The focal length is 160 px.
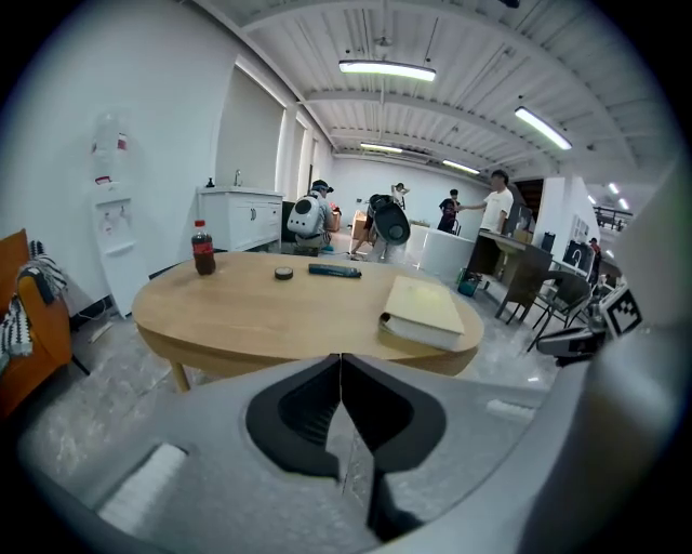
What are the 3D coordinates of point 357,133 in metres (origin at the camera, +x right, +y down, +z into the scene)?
(0.431, -3.847, 3.616)

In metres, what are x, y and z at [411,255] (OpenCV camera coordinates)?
(1.321, -0.362, 2.939)

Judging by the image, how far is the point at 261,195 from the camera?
160.9 cm

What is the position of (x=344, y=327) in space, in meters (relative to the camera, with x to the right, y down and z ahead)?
(0.005, 0.102, 0.308)

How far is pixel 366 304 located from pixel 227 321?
0.992 feet

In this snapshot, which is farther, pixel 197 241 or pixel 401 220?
pixel 401 220

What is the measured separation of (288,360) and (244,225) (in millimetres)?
1677

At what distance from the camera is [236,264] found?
50.3cm

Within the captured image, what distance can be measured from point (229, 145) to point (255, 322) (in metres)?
2.429

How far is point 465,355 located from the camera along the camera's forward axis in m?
0.286

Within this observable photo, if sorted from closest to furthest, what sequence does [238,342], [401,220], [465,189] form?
[238,342] → [401,220] → [465,189]

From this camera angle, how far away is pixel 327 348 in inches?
9.93

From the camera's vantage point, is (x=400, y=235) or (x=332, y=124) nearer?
(x=400, y=235)

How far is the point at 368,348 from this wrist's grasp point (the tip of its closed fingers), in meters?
0.172

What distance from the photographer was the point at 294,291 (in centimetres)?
40.5

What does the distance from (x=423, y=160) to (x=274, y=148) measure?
4.443 m

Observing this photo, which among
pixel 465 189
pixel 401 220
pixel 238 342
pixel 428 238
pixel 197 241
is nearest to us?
pixel 238 342

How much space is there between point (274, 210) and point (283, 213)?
413 mm

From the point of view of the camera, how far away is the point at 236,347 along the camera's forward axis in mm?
219

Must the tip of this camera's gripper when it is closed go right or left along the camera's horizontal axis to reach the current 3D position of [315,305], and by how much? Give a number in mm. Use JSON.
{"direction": "left", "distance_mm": 68}

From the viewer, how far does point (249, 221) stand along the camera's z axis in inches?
60.59

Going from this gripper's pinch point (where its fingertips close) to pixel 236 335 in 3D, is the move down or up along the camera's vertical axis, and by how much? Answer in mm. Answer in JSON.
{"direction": "down", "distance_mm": 51}

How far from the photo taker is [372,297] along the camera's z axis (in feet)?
1.411

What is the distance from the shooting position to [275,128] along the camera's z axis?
7.194 ft

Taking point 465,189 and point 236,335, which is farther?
point 465,189

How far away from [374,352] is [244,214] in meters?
1.732

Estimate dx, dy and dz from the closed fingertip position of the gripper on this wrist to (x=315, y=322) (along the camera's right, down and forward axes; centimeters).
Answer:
(-5.9, 4.0, 19.8)
